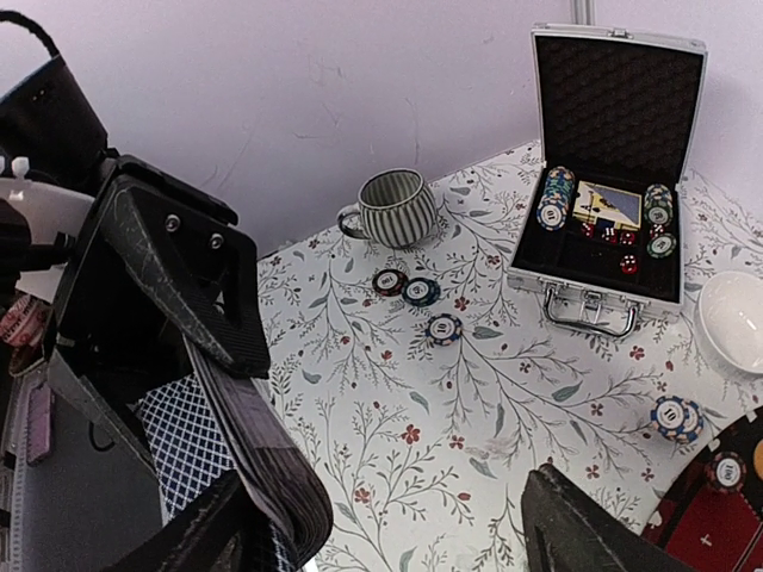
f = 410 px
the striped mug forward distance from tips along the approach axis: 42cm
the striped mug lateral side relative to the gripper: right
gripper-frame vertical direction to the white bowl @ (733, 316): down
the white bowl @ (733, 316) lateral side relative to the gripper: right
